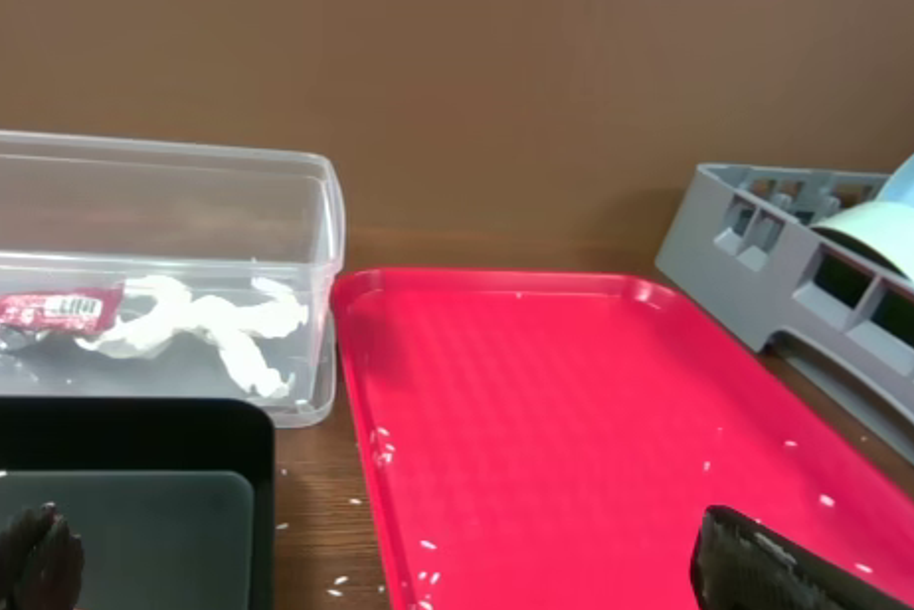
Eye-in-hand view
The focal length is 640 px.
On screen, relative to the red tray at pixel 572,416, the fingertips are lower.
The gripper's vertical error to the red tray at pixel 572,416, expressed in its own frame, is 16.2 centimeters down.
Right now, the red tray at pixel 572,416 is 32.8 centimeters from the gripper tips.
